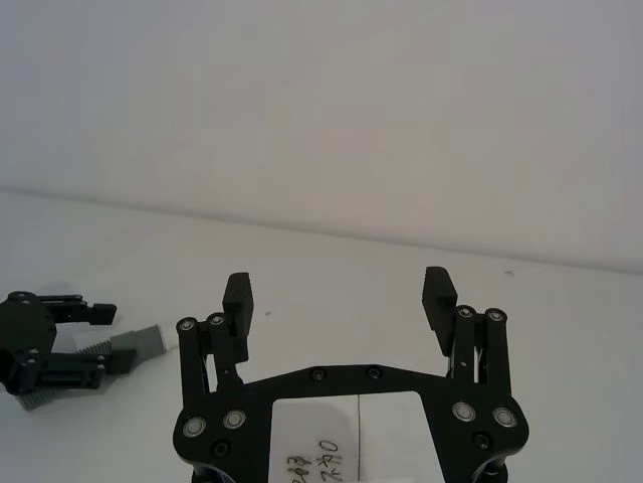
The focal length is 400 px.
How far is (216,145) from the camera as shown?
1.552 feet

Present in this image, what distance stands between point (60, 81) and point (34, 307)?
1.022 feet

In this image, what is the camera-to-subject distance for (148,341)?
0.323 m

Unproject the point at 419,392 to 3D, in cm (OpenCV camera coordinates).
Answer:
(2.7, 4.3, 11.2)

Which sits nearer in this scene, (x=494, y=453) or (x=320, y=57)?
(x=494, y=453)

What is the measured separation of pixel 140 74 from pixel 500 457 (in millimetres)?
488

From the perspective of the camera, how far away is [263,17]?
38.4cm

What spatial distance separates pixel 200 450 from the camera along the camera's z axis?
10.0cm

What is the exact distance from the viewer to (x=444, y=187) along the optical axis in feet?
1.478

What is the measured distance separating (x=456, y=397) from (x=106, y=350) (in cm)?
28.3

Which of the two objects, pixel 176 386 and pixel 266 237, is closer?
pixel 176 386

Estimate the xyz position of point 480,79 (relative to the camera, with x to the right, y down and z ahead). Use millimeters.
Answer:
(153, -157, 382)

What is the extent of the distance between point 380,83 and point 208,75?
18.6cm

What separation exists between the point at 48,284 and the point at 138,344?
6.39 inches

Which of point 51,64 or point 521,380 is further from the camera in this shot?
point 51,64

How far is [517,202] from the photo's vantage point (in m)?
0.446

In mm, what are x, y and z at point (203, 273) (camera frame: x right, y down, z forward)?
(-131, 35, 431)

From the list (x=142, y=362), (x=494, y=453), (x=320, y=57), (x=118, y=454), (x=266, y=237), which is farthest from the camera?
(x=266, y=237)

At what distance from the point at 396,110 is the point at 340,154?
0.259ft

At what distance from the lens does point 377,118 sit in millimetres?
420

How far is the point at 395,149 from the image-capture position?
43.6 cm

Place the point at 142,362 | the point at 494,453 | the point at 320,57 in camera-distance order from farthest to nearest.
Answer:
the point at 320,57 → the point at 142,362 → the point at 494,453

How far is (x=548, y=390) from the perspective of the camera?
12.82 inches
